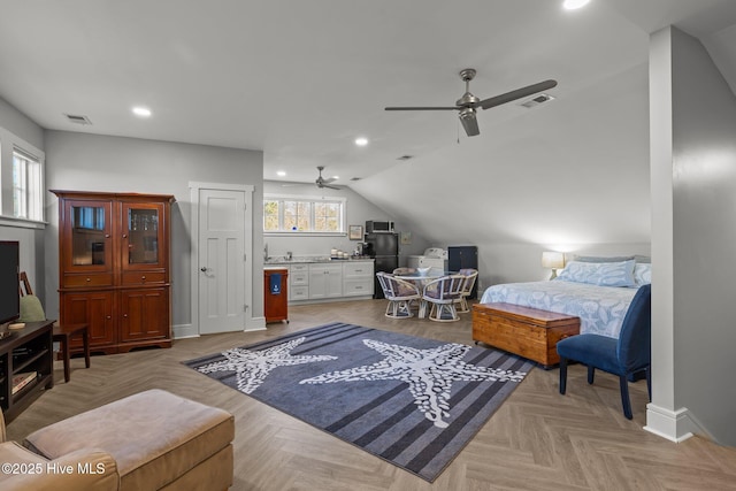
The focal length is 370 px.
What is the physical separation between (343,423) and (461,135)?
3819 millimetres

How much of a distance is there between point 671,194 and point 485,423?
1.93 metres

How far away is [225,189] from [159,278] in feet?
4.95

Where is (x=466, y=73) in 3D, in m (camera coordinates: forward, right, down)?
(3.01, 0.81, -1.42)

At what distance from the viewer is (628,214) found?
507cm

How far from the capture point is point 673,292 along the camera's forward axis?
2.31 meters

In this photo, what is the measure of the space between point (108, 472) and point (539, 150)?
5.05 meters

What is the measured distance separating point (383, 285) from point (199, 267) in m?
2.90

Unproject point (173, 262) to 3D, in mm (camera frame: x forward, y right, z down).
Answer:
(4930, -2629, 233)

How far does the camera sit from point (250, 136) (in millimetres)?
4727

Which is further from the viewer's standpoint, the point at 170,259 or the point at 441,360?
the point at 170,259

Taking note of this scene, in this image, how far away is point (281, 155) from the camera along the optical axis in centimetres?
579

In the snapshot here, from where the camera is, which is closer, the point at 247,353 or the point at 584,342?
the point at 584,342

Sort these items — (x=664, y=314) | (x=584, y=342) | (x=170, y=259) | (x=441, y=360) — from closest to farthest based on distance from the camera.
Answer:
1. (x=664, y=314)
2. (x=584, y=342)
3. (x=441, y=360)
4. (x=170, y=259)

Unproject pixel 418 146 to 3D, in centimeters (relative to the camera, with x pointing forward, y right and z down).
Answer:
(532, 73, -144)

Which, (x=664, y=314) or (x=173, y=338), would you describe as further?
(x=173, y=338)

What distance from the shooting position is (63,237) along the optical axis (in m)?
4.03

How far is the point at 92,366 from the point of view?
3836 mm

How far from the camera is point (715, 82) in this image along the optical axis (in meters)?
2.70

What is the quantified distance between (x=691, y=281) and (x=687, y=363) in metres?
0.55

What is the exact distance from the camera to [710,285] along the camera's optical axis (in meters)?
2.57

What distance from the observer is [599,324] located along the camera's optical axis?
367cm

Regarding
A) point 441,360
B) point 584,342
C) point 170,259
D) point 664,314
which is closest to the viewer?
point 664,314
